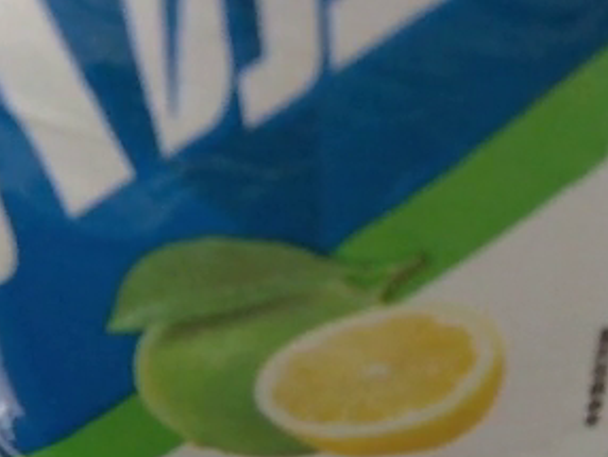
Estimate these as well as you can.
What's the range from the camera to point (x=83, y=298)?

Approximately 54 mm.

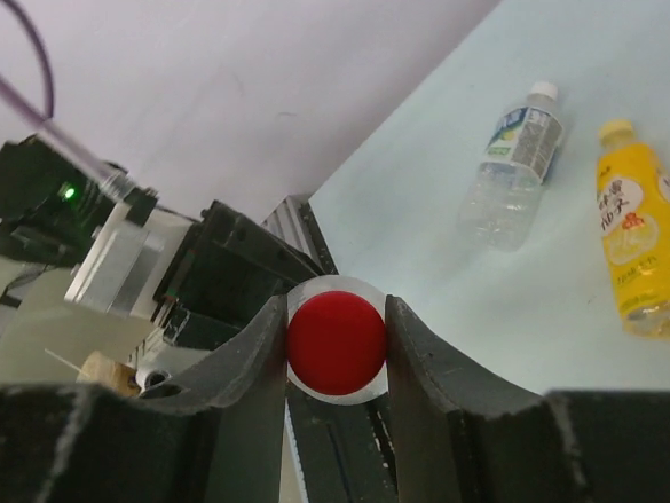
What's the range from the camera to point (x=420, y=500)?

Approximately 83 mm.

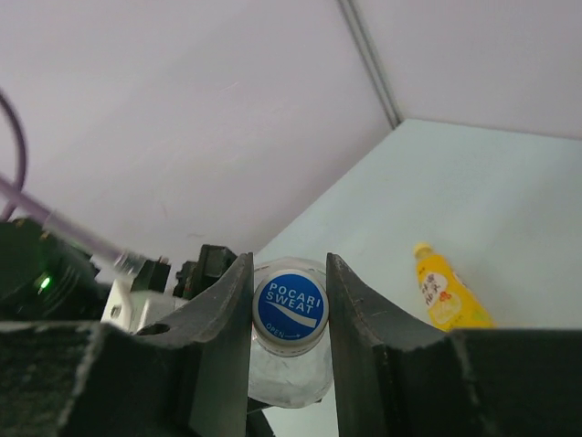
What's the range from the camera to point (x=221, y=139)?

Approximately 803 mm.

